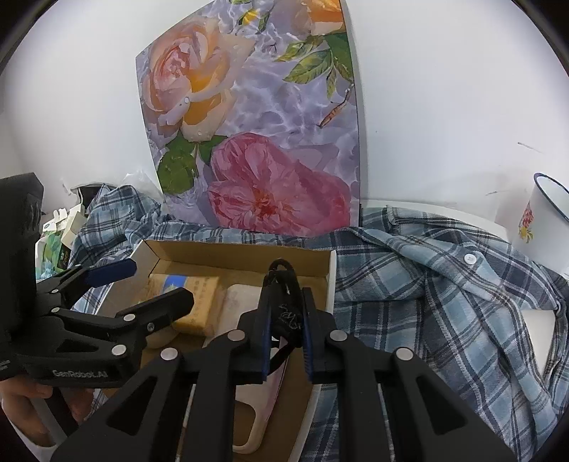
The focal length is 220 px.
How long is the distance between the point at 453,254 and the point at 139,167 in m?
0.503

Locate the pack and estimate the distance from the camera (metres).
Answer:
(199,302), 0.163 metres

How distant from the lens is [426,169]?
214 millimetres

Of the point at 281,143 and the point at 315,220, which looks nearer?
the point at 281,143

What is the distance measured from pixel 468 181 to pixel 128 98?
53.1 cm

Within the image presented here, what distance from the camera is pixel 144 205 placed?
0.341 meters

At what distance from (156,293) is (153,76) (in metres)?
0.277

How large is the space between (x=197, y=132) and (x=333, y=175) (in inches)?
6.41

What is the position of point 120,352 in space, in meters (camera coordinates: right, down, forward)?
(-0.070, 0.049, 0.064)

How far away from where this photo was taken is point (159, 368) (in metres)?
0.051

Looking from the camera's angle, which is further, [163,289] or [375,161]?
[375,161]

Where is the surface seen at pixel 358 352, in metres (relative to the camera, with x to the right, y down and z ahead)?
(0.025, 0.039, 0.064)

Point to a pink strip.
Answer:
(279, 370)

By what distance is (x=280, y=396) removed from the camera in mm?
126

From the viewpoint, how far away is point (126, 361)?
0.202ft

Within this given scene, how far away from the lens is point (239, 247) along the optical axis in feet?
0.642

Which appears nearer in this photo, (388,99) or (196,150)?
(388,99)

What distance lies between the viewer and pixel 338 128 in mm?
163

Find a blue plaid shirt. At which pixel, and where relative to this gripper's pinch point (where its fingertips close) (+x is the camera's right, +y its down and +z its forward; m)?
(445, 302), offset (0.116, 0.011, -0.007)

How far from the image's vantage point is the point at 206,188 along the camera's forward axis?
0.856 ft
